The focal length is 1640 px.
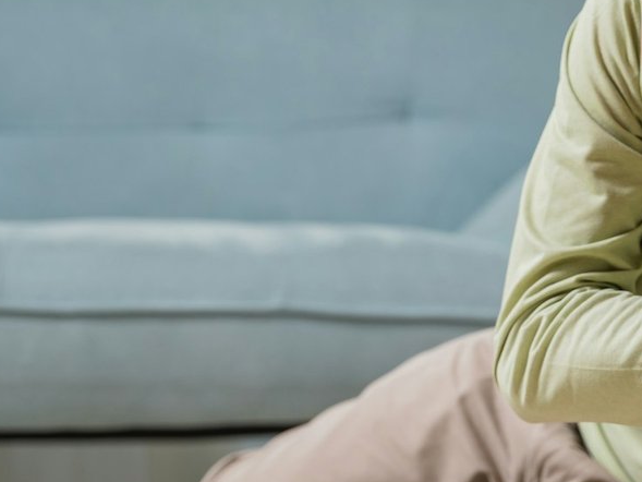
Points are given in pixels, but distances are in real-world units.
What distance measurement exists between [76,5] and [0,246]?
2.61 feet

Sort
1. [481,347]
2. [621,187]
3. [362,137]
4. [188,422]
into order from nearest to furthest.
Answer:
[621,187], [481,347], [188,422], [362,137]

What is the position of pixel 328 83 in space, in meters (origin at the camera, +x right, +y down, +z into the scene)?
(0.01, -0.26, 2.70)

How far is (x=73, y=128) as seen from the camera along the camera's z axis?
2687 mm

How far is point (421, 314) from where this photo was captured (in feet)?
6.76

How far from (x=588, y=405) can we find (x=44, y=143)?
162 centimetres

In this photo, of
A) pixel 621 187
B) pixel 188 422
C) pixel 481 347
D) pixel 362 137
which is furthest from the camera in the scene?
pixel 362 137

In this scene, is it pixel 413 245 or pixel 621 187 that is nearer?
pixel 621 187

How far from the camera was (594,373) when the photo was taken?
1204 millimetres

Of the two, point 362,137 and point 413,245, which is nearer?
point 413,245

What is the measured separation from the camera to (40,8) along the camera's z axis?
2722 mm

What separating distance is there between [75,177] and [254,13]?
40 centimetres

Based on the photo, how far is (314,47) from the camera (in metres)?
2.71

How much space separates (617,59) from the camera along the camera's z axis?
128 cm

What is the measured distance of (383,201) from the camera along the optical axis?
8.73ft

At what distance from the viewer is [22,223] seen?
2483 mm

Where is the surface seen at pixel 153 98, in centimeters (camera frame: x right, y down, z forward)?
(-27, -23, 270)

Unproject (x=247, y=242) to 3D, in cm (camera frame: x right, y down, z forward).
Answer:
(-9, 0, 208)

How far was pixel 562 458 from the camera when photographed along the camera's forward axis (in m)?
1.53

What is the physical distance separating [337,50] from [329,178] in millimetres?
220

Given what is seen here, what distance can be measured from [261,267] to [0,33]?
875 millimetres

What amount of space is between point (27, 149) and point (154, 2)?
321 mm
